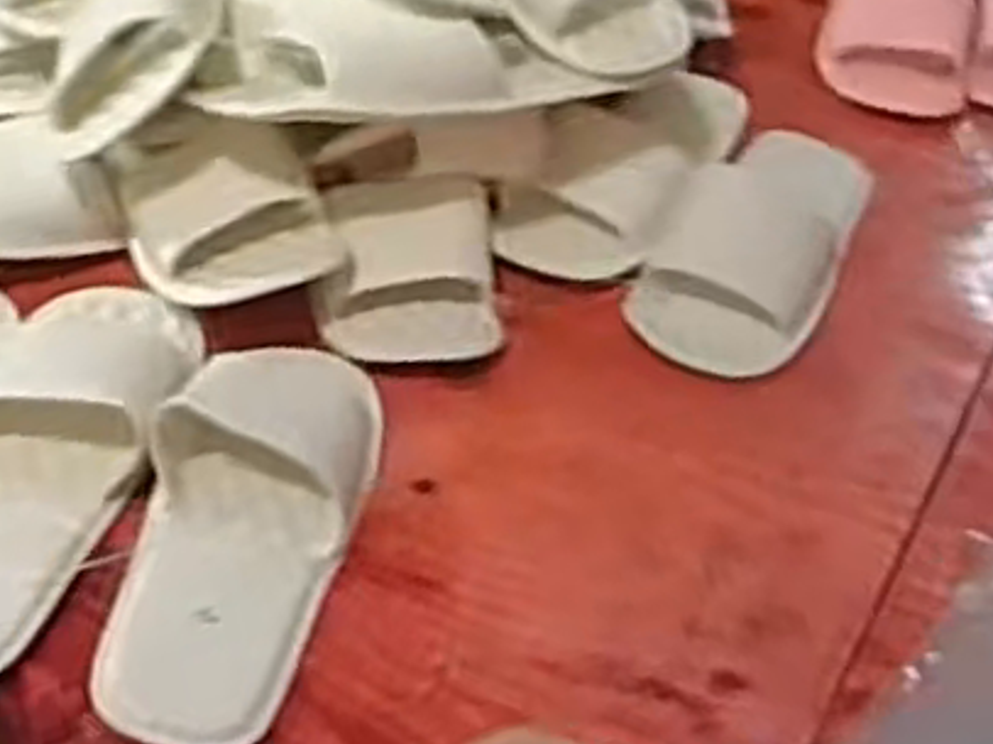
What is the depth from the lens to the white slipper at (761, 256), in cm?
88.0
